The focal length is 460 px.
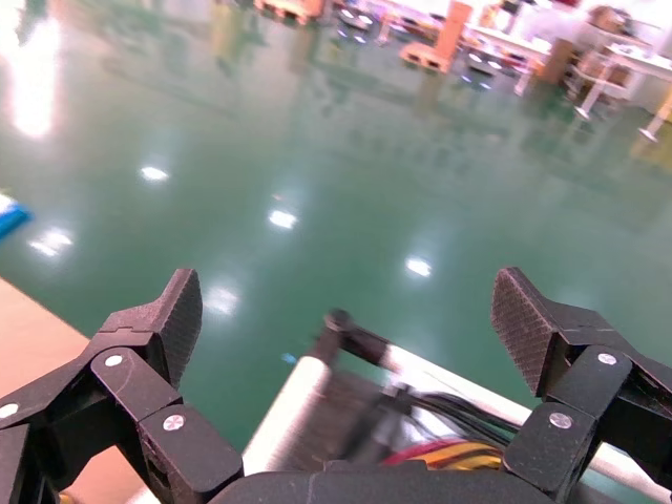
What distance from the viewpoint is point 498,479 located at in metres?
0.07

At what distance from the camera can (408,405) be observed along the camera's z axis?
13.36 inches

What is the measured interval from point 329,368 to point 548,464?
40.2 cm

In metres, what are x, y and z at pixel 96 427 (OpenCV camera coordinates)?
(-0.051, 0.038, 0.094)

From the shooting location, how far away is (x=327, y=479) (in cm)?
6.6

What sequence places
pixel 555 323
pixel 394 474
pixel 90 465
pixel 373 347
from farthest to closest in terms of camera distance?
1. pixel 373 347
2. pixel 90 465
3. pixel 555 323
4. pixel 394 474

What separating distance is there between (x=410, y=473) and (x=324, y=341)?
1.376 feet

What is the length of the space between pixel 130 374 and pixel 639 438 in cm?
10.7

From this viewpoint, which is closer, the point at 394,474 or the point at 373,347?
the point at 394,474

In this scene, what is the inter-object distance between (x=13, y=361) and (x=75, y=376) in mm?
369

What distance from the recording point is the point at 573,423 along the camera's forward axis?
0.08 m

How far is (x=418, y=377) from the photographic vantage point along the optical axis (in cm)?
50.9

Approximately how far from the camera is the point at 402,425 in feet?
1.09

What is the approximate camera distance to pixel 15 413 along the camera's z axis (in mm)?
82

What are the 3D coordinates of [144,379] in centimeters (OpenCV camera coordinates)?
(-3.9, 2.6, 9.1)

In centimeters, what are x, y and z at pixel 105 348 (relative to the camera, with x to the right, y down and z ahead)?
(-5.3, 2.2, 10.2)

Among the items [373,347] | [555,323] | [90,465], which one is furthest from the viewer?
[373,347]

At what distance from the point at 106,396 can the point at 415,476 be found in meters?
0.07

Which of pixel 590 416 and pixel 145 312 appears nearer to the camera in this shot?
pixel 590 416

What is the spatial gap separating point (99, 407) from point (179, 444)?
2.9 cm

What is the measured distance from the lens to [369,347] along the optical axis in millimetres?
514

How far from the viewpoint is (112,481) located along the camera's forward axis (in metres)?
0.33

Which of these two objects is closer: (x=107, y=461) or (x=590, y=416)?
(x=590, y=416)
